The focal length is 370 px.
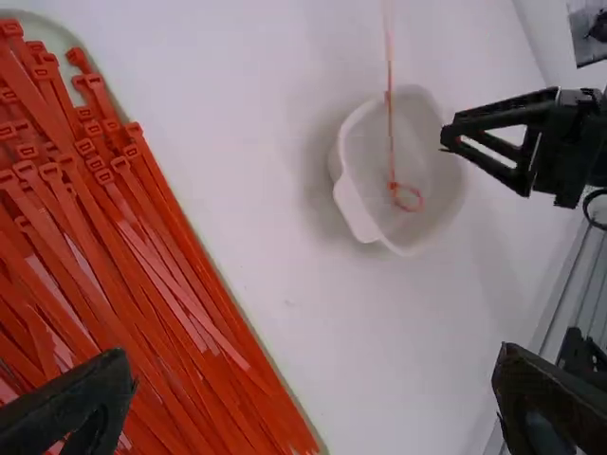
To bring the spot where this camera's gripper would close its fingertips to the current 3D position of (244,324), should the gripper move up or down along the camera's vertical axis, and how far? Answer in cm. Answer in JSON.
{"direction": "down", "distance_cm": 3.1}

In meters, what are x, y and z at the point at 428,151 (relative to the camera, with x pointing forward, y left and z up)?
(0.439, -0.139, 0.095)

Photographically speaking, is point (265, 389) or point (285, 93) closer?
point (265, 389)

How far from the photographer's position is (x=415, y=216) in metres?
0.416

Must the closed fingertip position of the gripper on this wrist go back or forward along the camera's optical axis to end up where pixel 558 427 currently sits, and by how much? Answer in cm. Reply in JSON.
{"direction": "back", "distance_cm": 2.2}

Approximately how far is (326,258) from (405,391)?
0.517 feet

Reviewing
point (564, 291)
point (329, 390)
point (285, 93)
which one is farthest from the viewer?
point (564, 291)

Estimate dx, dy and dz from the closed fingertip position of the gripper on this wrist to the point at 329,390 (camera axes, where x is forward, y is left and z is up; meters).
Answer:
(0.213, -0.014, -0.098)

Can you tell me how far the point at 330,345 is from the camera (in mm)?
316

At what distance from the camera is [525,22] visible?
781 mm

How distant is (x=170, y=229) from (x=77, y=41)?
0.426ft

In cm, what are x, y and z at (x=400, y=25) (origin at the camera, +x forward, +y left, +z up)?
(47.9, -11.6, 26.9)

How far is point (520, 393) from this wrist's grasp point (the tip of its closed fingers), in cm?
4.8

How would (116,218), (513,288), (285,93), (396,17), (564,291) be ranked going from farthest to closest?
(564,291) > (513,288) > (396,17) > (285,93) > (116,218)

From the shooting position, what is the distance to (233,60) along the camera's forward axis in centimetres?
30.9

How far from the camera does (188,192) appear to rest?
0.263 meters

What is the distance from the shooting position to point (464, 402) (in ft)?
1.366

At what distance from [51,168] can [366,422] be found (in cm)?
30.6

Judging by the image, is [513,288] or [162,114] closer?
[162,114]

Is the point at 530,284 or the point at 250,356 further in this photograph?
the point at 530,284

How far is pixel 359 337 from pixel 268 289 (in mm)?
105

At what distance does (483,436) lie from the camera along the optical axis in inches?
16.76

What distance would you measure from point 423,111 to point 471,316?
0.254 m

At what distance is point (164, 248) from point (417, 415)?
0.965 feet

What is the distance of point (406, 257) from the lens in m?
0.401

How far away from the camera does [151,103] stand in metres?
0.259

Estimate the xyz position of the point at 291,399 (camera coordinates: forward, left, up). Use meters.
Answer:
(0.280, 0.015, -0.128)
